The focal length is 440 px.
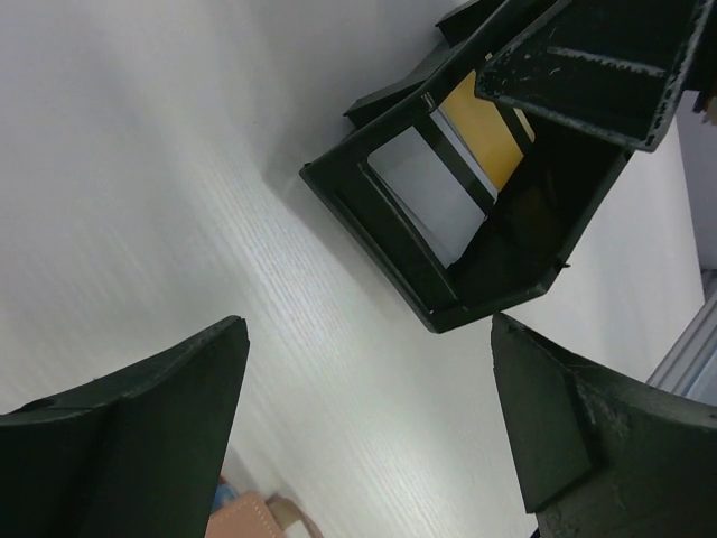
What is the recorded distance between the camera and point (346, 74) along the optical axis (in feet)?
0.775

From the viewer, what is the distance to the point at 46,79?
0.167m

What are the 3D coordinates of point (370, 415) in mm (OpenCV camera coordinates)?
(4, 88, 263)

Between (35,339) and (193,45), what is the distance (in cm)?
14.1

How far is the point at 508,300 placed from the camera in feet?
0.738

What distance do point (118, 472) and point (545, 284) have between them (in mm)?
199

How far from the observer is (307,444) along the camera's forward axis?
242 mm

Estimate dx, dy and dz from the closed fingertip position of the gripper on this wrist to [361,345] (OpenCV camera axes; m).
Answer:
(-0.003, 0.025, 0.106)

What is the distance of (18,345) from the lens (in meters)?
0.169

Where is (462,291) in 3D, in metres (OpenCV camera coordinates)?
(0.054, 0.012, 0.242)

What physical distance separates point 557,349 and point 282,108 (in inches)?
6.83

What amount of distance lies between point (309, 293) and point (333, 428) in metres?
0.081

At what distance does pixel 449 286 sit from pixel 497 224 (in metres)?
0.062

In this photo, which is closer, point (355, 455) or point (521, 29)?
point (521, 29)

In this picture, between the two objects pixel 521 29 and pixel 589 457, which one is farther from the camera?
pixel 521 29

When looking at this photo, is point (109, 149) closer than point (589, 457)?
No

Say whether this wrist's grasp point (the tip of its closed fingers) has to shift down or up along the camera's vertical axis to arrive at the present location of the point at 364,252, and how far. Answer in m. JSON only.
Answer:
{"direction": "up", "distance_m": 0.029}

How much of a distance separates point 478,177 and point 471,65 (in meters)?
0.091

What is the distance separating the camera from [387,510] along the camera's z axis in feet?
0.909

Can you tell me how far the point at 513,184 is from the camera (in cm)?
28.3

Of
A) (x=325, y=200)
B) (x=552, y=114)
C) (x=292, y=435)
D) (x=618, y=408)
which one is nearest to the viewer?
(x=618, y=408)

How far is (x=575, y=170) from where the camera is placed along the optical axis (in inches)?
10.25

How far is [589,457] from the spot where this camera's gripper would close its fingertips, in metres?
0.081

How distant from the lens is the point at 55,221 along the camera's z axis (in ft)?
0.565

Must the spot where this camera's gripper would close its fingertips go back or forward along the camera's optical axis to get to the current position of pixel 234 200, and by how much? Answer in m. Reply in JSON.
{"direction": "forward", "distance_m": 0.060}

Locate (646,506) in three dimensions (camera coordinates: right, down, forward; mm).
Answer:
(43, 36, 66)

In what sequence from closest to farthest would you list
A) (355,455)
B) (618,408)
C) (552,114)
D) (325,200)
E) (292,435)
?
1. (618,408)
2. (552,114)
3. (325,200)
4. (292,435)
5. (355,455)
